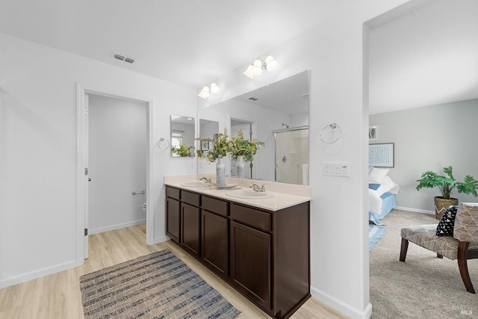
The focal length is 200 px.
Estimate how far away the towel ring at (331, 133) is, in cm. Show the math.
Opposite edges: (319, 133), (341, 133)
Actual span ≈ 17.6 cm
Span in pixels = 341 − 319 = 22 px
Depth = focal length × actual span ÷ span in pixels = 200 × 17.6 ÷ 22 = 160.0 cm
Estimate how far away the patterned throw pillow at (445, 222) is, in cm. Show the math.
Opposite edges: (449, 206), (444, 236)
Actual span ≈ 30.7 cm
Span in pixels = √((449 − 444)² + (236 − 206)²) = 30 px
Depth = focal length × actual span ÷ span in pixels = 200 × 30.7 ÷ 30 = 204.7 cm
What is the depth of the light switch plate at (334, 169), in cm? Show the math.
Opposite edges: (322, 169), (349, 169)
Actual span ≈ 21.7 cm
Span in pixels = 349 − 322 = 27 px
Depth = focal length × actual span ÷ span in pixels = 200 × 21.7 ÷ 27 = 160.7 cm
